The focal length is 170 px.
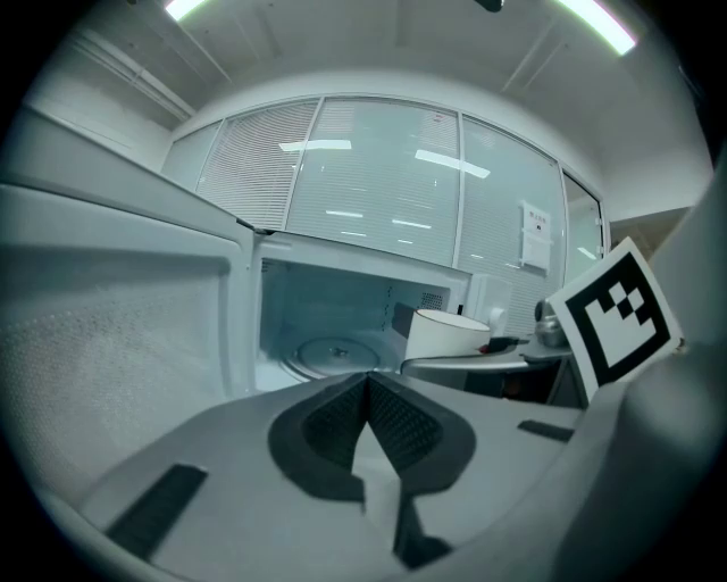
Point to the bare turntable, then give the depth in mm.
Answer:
[329, 356], 334 mm

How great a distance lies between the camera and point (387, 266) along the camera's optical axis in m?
0.227

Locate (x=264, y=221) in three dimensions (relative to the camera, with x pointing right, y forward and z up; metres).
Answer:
(-0.681, 1.018, 0.468)

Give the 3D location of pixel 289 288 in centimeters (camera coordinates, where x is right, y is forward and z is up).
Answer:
(-19.7, 42.5, 0.5)

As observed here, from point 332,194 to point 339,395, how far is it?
1123 mm

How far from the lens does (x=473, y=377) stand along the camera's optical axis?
0.294 ft

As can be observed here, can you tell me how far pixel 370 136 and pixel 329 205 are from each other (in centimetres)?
57.9

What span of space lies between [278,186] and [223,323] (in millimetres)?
1223

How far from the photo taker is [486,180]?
2.977 feet

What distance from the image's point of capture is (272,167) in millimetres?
991

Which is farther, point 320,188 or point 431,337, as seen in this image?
point 320,188

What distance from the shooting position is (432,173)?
92.8cm

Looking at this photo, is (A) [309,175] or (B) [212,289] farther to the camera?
(A) [309,175]

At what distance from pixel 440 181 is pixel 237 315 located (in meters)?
1.220

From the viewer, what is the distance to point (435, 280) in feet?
0.824

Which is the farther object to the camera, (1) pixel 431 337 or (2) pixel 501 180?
(2) pixel 501 180

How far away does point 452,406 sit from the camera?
63mm

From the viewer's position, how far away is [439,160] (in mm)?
919
